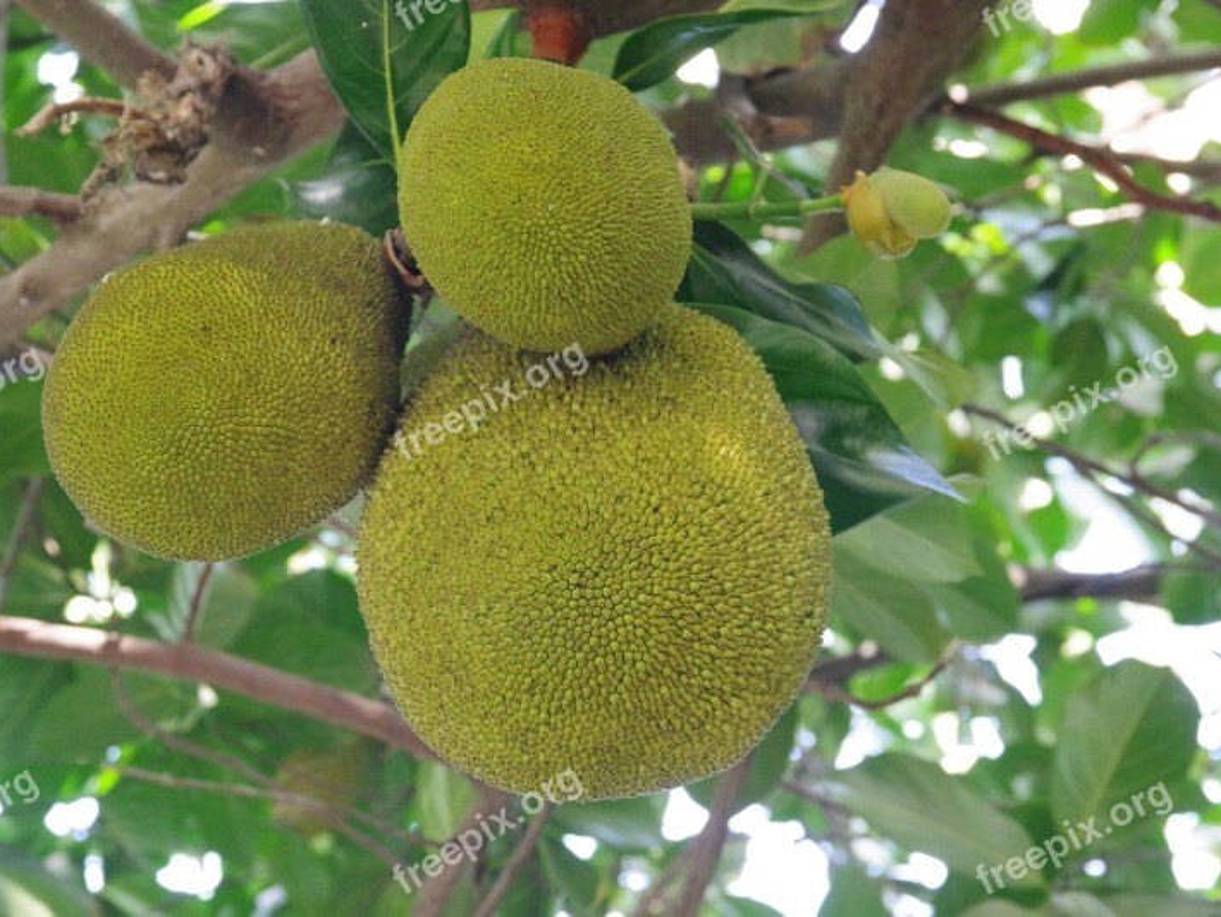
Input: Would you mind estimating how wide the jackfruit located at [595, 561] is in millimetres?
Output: 253
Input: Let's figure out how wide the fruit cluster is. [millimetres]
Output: 389
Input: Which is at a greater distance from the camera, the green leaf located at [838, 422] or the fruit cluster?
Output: green leaf
